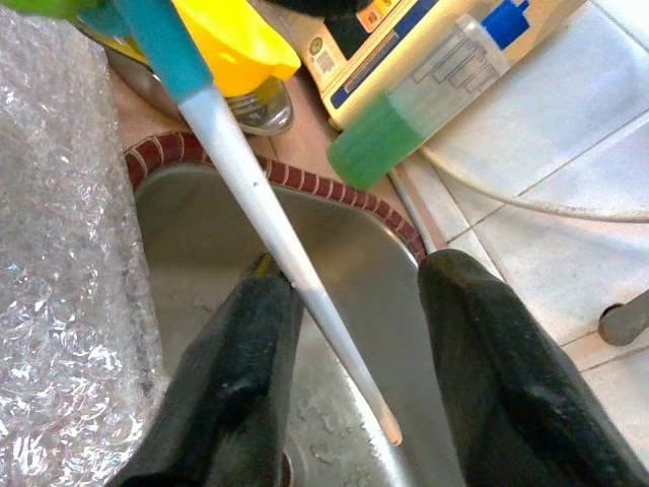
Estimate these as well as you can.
### So how far away from us is the spot at (470, 240) in this picture? In m, please. Answer in a sentence.
The depth of the spot at (470, 240) is 0.489 m.

### Which of these is closer to the viewer: the spot at (309, 175) or the long teal-and-white handle at (255, 194)? Answer in a sentence.
Depth-wise, of the spot at (309, 175) and the long teal-and-white handle at (255, 194), the nearer is the long teal-and-white handle at (255, 194).

### Guess how far the spot at (480, 180) is from the lens. In m, please. Answer in a sentence.
From the viewpoint of this photo, the spot at (480, 180) is 0.490 m away.

### What's the camera's distance to the spot at (146, 298)? In m, please. Answer in a sentence.
The depth of the spot at (146, 298) is 0.154 m.

### Does the spot at (339, 270) appear closer to the camera than the spot at (23, 453) in this picture? Reply YES or NO.
NO

